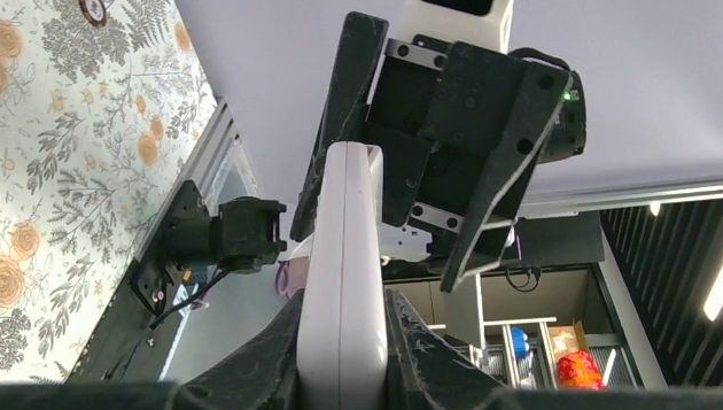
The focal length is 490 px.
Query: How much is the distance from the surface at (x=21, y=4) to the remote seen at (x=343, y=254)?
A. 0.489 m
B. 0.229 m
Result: A. 0.489 m
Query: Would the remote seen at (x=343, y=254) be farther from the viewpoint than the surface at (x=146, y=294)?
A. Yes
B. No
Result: B. No
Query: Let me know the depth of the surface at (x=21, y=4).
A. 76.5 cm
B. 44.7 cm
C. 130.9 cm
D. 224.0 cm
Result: B. 44.7 cm
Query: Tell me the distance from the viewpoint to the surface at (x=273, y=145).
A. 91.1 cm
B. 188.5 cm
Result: A. 91.1 cm
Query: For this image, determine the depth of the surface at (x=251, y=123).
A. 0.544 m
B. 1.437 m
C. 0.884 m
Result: C. 0.884 m
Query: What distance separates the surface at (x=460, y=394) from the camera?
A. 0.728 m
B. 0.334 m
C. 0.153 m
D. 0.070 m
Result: D. 0.070 m
